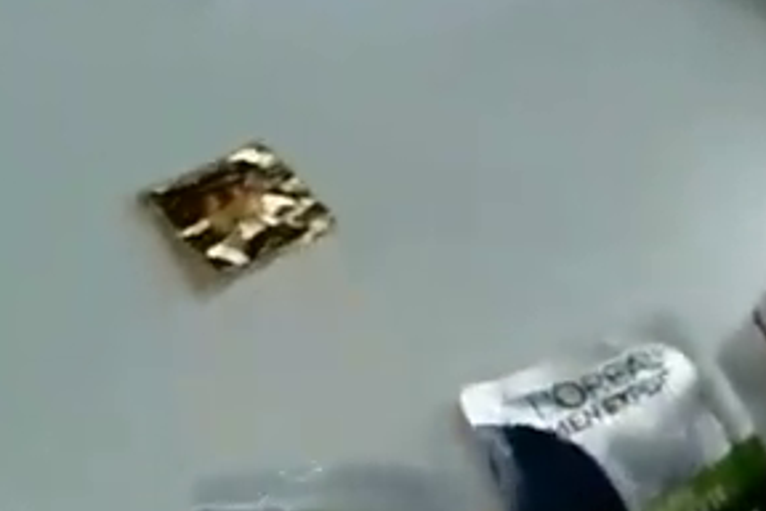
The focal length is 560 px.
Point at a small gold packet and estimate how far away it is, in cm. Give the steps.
Location: (243, 208)
Edge pixels: (178, 240), (301, 182)
Apparent size = sqrt((301 - 178)^2 + (240 - 182)^2) = 136 px
Actual size: about 6.0 cm
Depth = focal length * actual size / apparent size = 560 * 6.0 / 136 = 24.7 cm
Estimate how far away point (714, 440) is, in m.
0.175
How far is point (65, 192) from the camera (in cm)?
23.9
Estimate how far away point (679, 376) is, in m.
0.192
